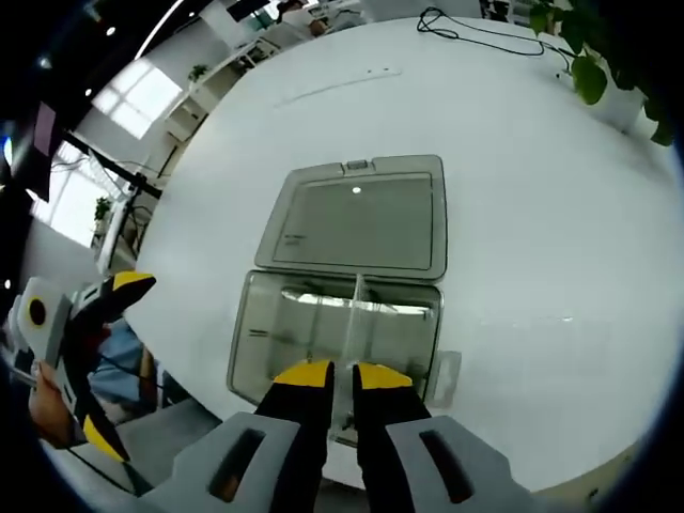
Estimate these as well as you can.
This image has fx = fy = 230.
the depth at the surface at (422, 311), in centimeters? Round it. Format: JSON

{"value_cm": 17}

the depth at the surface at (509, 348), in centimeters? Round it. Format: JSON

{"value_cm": 13}

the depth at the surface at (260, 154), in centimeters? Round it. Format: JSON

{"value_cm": 34}

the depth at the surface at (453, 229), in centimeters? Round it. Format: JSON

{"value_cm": 18}

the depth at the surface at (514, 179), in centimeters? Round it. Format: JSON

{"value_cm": 17}

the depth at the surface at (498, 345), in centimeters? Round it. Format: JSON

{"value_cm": 13}

